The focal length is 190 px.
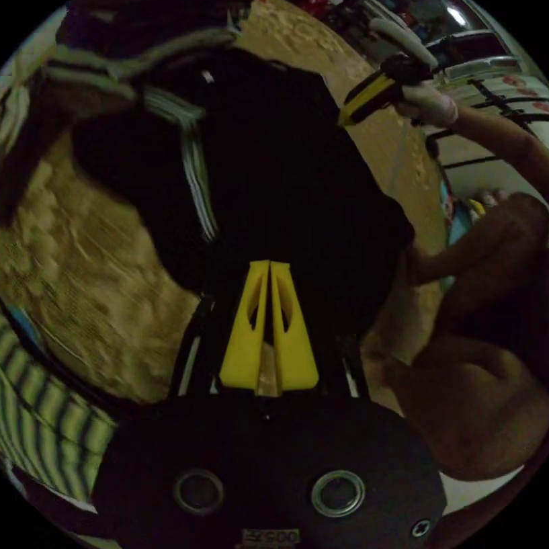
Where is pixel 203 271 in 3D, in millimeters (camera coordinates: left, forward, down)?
(97, 247, -5)

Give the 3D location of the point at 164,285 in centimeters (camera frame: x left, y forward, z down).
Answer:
(14.6, 22.5, 1.4)

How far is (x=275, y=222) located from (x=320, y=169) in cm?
14.8

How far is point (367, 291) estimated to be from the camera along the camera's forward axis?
0.410 meters

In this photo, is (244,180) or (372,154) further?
(372,154)

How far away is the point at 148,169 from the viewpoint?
0.197 meters

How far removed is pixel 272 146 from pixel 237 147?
6.2 centimetres

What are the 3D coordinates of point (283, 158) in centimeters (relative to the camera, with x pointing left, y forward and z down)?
(-1.5, 28.5, -19.6)

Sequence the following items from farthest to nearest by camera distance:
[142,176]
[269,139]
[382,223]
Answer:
[382,223]
[269,139]
[142,176]

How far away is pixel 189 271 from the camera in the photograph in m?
0.239

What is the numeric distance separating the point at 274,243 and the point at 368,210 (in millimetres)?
261

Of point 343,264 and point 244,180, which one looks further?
point 343,264

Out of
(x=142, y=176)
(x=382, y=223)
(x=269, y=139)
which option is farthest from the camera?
(x=382, y=223)

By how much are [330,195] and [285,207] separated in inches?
4.33

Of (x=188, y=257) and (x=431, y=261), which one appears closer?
(x=188, y=257)

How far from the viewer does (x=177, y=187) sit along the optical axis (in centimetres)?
21.9

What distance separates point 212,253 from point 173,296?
79mm

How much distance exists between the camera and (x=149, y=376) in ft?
0.714

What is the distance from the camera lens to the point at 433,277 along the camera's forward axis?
488 mm

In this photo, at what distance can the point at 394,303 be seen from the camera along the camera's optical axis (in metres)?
0.516

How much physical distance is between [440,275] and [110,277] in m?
0.786

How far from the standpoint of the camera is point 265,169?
0.273 m

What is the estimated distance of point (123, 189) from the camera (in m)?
0.186
